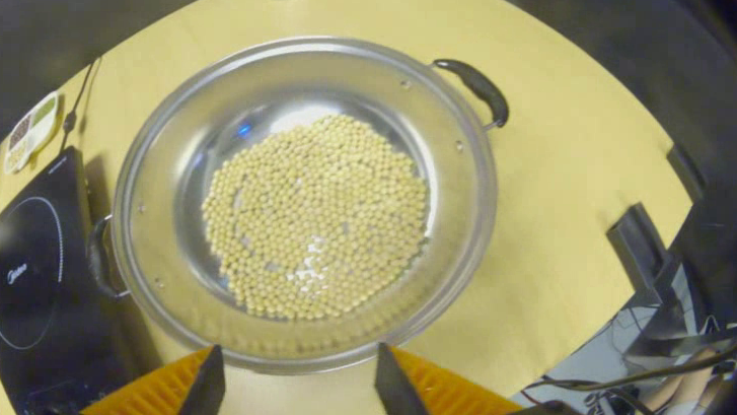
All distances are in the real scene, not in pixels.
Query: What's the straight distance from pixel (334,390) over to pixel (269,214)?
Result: 17cm.
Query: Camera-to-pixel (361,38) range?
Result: 35cm.
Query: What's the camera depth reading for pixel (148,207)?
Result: 22cm.
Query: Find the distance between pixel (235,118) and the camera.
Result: 28cm.
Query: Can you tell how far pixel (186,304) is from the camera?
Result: 19cm.
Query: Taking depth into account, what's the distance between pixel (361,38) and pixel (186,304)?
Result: 38cm.
